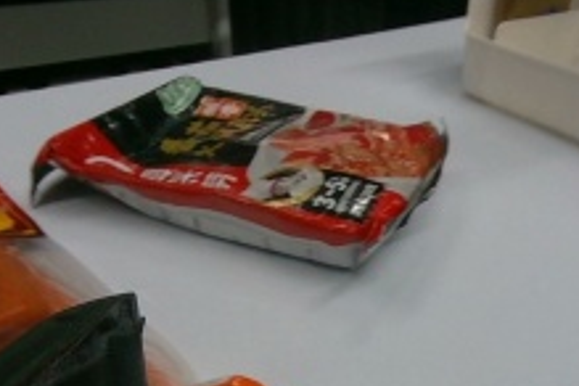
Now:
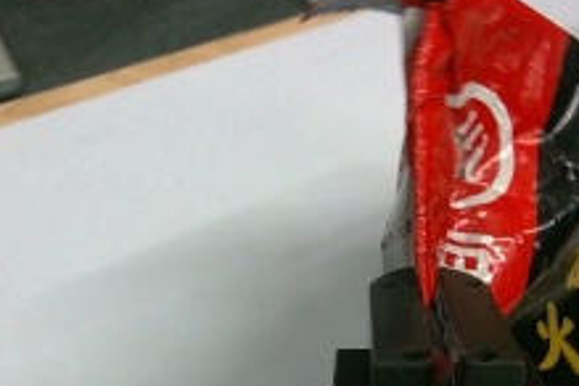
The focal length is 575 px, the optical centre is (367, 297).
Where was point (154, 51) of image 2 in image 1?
hidden
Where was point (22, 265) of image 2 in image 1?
hidden
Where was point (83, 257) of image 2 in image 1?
hidden
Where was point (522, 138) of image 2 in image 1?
out of view
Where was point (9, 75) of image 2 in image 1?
hidden
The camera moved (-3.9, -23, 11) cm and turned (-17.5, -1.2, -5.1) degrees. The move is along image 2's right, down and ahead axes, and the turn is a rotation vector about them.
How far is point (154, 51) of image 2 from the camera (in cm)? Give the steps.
Same point in image 1: hidden, so can't triangulate
Depth by eye: about 128.1 cm
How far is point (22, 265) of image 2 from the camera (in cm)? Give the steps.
Same point in image 1: hidden, so can't triangulate
Depth by eye: about 22.3 cm
